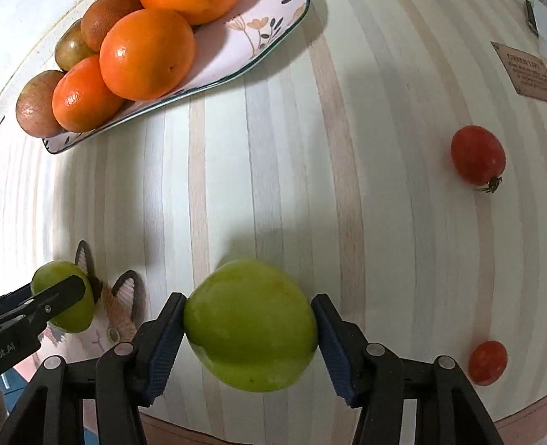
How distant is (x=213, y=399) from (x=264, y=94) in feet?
0.600

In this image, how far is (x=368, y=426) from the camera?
4.3cm

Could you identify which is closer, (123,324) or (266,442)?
(266,442)

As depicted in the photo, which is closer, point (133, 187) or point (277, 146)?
point (277, 146)

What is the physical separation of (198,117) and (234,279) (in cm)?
10.3

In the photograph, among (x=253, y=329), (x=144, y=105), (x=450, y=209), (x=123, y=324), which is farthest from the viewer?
(x=123, y=324)

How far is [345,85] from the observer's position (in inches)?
4.81

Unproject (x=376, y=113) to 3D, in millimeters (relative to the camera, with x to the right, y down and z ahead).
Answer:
(54, -56, 118)

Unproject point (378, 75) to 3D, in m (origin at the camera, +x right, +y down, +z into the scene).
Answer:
(0.060, -0.081, 0.118)

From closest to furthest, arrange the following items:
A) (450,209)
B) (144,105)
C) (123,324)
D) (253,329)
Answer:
(253,329), (450,209), (144,105), (123,324)

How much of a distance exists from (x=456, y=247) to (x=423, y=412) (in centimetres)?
8.1

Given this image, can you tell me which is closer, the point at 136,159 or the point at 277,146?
the point at 277,146

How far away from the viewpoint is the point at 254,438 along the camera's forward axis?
0.395ft

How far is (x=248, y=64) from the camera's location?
117 mm

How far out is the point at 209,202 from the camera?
0.449 feet

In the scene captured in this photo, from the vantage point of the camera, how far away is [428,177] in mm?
110

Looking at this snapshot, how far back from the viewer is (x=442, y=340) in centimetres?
10.1

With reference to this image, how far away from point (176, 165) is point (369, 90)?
118 millimetres

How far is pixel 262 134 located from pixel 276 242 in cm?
5.7

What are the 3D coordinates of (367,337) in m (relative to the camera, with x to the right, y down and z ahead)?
(0.047, 0.055, 0.112)

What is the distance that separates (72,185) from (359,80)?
23.1 centimetres

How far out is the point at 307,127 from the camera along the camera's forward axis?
0.414ft

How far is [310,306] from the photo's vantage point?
0.341 ft
